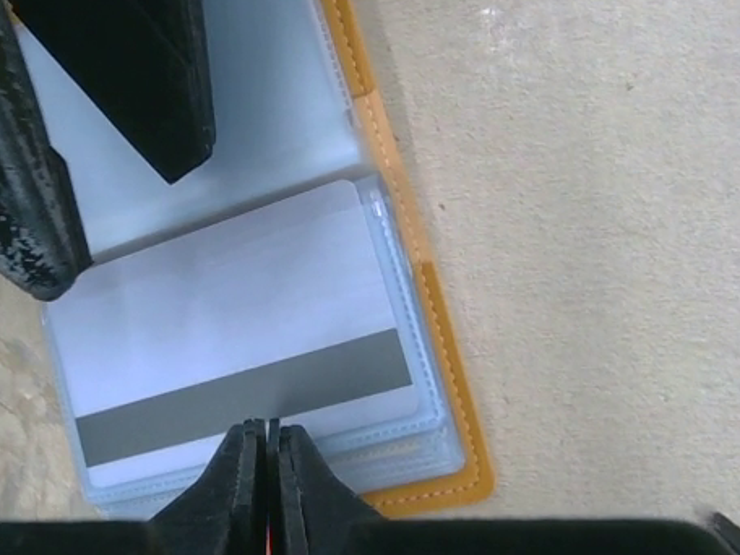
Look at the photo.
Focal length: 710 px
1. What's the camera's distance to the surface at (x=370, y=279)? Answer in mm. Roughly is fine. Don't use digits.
One hundred fifty-seven millimetres.
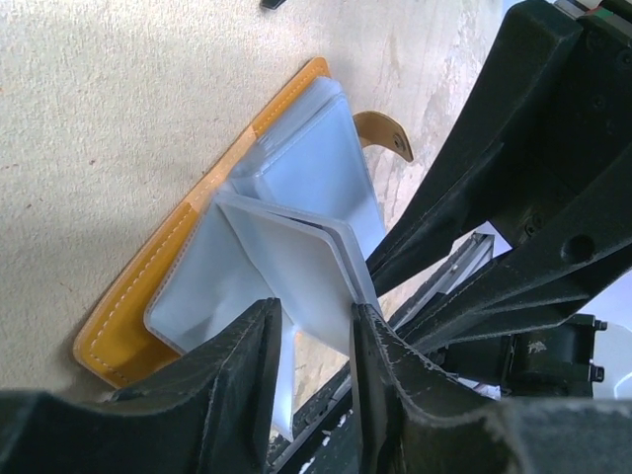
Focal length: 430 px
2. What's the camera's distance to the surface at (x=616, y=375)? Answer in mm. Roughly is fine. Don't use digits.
Three hundred thirty-two millimetres.
